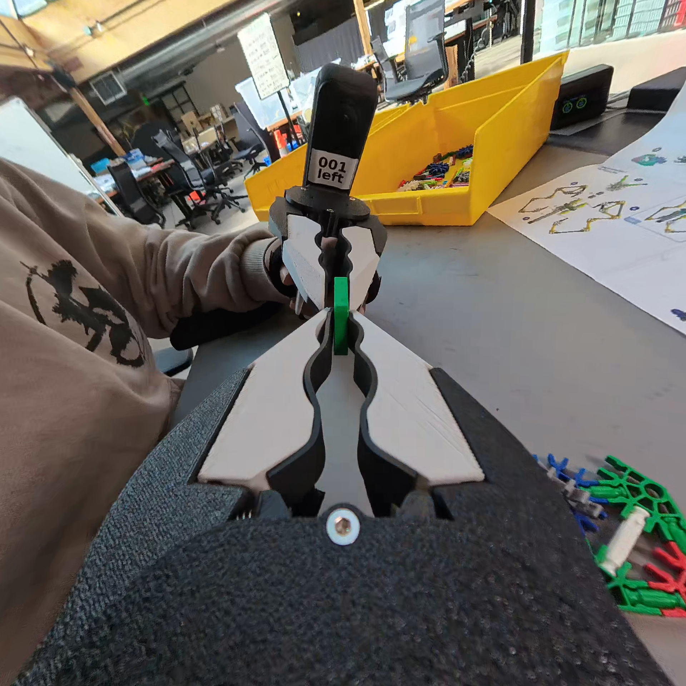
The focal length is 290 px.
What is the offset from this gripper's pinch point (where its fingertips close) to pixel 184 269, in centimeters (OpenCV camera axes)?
(-19.4, -7.6, 19.9)

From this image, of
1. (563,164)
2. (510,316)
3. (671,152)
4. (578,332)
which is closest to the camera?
(578,332)

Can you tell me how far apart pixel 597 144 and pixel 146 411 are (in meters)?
0.64

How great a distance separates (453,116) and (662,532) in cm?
62.9

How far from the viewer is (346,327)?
0.13 meters

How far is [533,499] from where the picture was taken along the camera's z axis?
0.197 ft

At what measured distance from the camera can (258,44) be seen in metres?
1.70

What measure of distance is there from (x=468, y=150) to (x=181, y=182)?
455.3 cm

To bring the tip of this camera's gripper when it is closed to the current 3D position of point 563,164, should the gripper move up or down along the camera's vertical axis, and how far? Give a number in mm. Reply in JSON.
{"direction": "up", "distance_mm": 224}

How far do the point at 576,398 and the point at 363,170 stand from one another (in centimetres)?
43.1

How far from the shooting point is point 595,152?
38.0 cm

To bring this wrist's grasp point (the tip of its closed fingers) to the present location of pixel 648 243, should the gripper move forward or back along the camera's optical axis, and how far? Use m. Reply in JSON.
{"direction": "forward", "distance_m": 0.087}

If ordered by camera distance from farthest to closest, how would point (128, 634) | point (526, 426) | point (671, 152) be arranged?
1. point (671, 152)
2. point (526, 426)
3. point (128, 634)

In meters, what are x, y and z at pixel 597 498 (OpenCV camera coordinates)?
(0.120, 0.073, 0.136)

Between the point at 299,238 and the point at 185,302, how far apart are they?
249 mm

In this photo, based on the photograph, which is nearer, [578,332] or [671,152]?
[578,332]

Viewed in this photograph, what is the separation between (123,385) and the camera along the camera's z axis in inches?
10.28

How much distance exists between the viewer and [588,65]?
3.17 m

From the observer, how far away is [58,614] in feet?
0.59

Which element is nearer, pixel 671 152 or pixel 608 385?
pixel 608 385

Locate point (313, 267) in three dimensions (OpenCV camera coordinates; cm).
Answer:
(-1.8, -4.5, 17.4)

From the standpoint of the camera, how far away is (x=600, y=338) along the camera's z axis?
0.20m

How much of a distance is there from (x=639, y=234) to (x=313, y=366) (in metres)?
0.32

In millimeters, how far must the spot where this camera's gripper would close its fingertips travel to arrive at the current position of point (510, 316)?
164

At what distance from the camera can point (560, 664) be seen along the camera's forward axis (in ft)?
0.12

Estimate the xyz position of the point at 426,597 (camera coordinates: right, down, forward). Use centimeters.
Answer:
(1.3, 3.9, 4.3)

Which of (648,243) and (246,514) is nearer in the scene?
(246,514)
